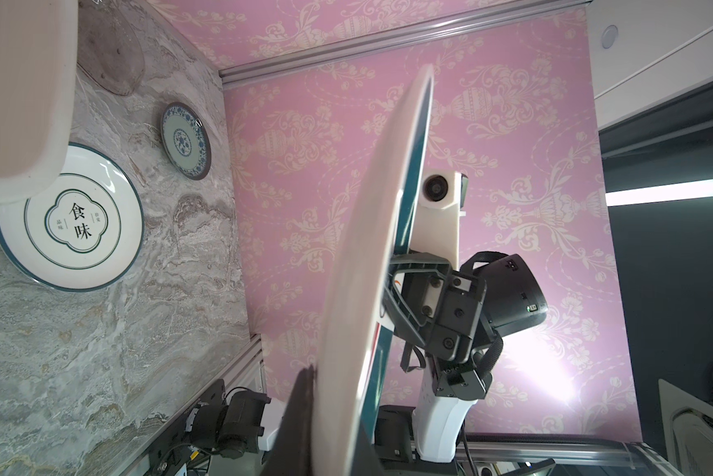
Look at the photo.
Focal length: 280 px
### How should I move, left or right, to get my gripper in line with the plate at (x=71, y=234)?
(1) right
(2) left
2

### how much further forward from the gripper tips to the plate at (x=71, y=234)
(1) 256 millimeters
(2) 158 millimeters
1

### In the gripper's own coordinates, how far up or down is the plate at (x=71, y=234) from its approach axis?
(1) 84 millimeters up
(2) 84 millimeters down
2

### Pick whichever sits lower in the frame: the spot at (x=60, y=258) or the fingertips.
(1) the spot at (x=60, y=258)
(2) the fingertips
2

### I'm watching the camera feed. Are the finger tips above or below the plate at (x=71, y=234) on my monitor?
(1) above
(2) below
2

